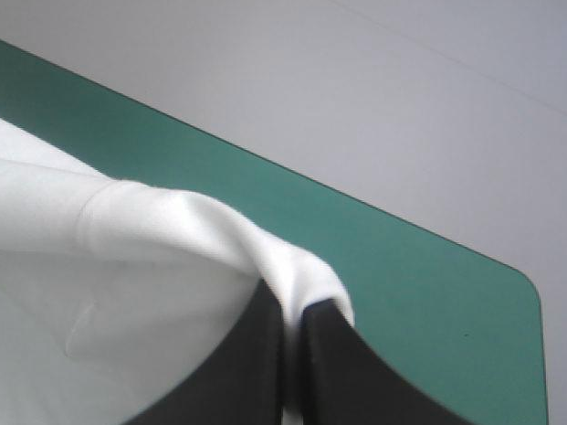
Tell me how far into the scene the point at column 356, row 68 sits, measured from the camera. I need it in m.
Maybe 0.622 metres.
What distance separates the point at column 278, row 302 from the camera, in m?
0.103 metres from the camera.
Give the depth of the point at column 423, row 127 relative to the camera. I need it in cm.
60.6 centimetres or so.
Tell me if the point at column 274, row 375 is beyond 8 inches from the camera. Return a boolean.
False
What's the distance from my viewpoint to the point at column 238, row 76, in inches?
21.4 inches.
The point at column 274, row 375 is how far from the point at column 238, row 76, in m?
I get 0.507 metres.
